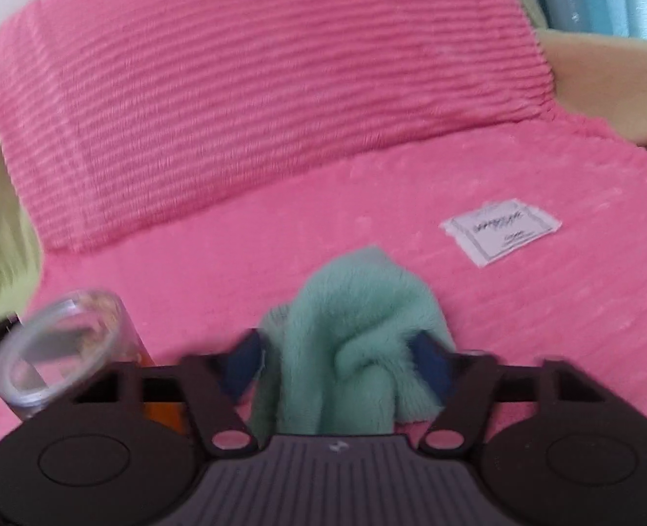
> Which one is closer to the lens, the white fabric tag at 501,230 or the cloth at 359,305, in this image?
The cloth
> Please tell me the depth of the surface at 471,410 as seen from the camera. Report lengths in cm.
6.4 cm
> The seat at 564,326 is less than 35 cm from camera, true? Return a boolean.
True
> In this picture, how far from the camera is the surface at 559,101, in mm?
417 mm
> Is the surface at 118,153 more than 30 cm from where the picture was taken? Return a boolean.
True
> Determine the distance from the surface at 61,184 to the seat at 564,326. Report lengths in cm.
54.8 cm
